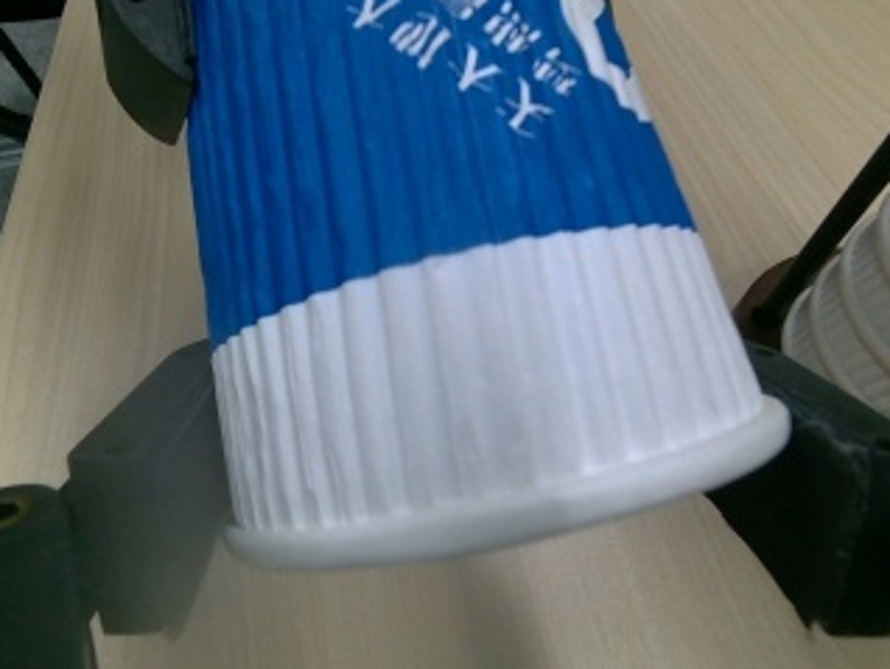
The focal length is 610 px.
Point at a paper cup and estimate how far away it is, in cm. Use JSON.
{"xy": [488, 382], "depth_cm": 5.3}
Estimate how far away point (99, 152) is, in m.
0.25
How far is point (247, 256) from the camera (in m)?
0.06
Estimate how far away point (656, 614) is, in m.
0.15
